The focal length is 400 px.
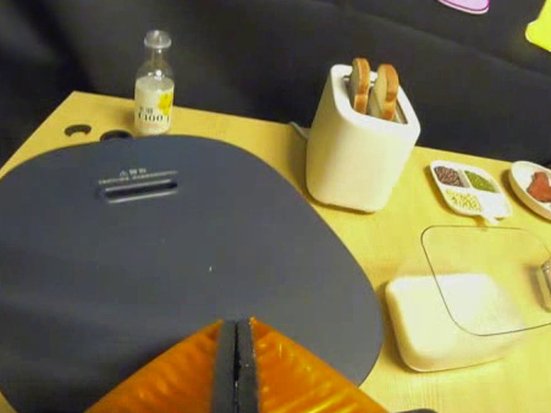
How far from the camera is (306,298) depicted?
198 millimetres

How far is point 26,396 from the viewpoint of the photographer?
0.12m

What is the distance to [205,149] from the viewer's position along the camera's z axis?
0.27m

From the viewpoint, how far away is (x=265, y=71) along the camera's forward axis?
71.0 cm

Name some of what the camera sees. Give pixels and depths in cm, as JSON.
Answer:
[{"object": "rice cooker", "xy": [138, 254], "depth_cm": 19.7}]

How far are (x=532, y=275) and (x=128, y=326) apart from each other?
586 mm

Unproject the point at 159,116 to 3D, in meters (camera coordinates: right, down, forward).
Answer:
(-0.177, -0.153, 0.561)

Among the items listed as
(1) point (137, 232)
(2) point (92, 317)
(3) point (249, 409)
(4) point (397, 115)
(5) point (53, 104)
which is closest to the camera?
(3) point (249, 409)

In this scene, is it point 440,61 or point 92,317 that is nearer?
point 92,317

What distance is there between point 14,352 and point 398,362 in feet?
1.21

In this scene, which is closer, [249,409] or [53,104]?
[249,409]

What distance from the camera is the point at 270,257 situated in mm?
213

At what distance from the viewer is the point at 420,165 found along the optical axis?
724 mm

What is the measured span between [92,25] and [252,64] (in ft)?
1.05

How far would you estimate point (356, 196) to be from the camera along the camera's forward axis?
55.0cm

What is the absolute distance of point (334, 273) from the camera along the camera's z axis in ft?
0.70

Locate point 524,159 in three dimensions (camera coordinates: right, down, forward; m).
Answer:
(0.694, -0.114, 0.917)

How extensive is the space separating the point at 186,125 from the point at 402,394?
56.6 centimetres
